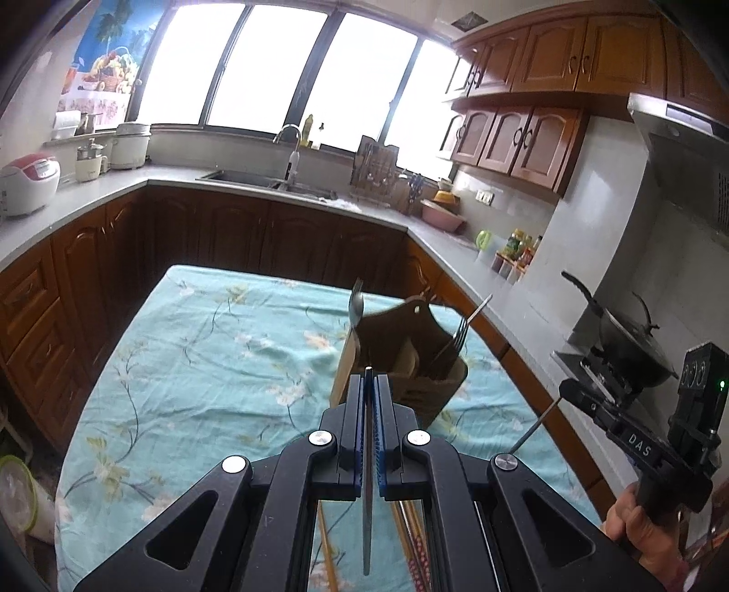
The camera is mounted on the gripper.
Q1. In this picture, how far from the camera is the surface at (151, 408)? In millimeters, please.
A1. approximately 292 mm

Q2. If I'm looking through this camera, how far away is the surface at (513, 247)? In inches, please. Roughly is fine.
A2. approximately 55 in

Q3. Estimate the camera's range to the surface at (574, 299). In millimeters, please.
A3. approximately 900 mm

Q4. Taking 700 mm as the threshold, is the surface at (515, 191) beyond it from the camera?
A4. yep

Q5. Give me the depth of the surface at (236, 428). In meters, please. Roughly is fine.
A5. approximately 0.33 m

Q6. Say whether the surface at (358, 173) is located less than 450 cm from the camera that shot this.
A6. yep

